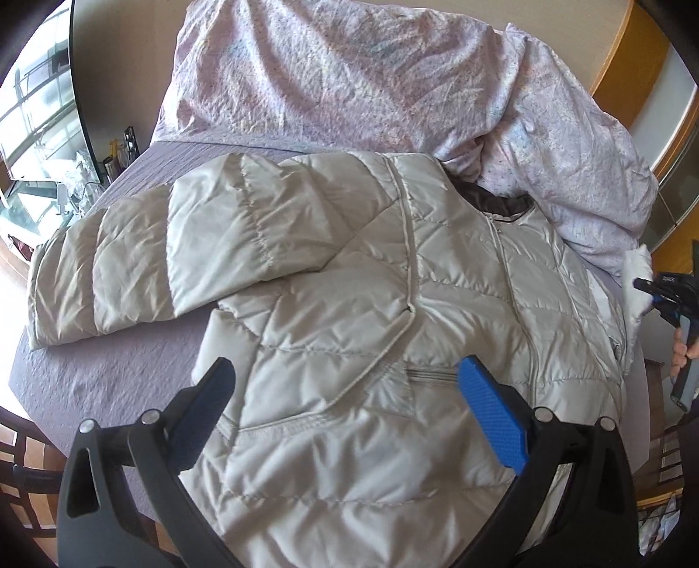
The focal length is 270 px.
Please determine whether the pale grey quilted puffer jacket @ 371,315 is closer to the camera than the crumpled pink-white duvet @ 371,79. Format: JSON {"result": true}
Please determine whether point 202,299 is closer to the camera than point 354,204. Format: JSON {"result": true}
Please determine whether point 159,154 is closer to the camera than point 240,238. Format: JSON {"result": false}
Please determine whether point 353,88 is closer to the camera than point 274,235. Format: JSON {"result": false}
depth from camera for point 295,260
In cm, please. Format: JSON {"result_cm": 21.9}
How far is the pale grey quilted puffer jacket @ 371,315 located from point 159,154? In cm, please. Format: JSON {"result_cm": 41.5}
